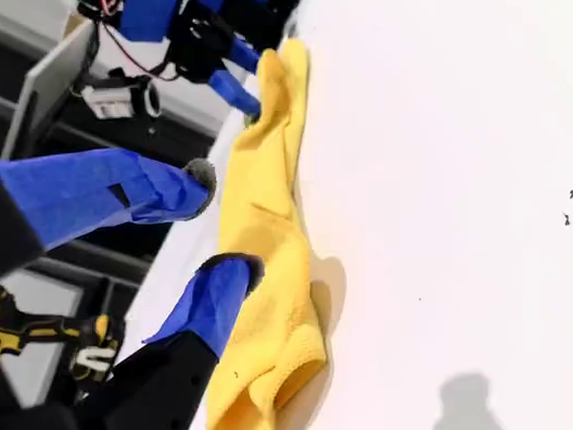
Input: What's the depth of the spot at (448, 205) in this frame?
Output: 0.206 m
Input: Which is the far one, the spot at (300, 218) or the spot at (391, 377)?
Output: the spot at (300, 218)
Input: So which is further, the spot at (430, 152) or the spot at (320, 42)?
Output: the spot at (320, 42)
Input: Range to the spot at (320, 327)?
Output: 0.264 m
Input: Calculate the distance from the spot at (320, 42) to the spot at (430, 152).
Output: 0.264 m
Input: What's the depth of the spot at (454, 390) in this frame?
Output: 0.168 m
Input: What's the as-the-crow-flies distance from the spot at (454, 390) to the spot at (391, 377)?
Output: 0.034 m
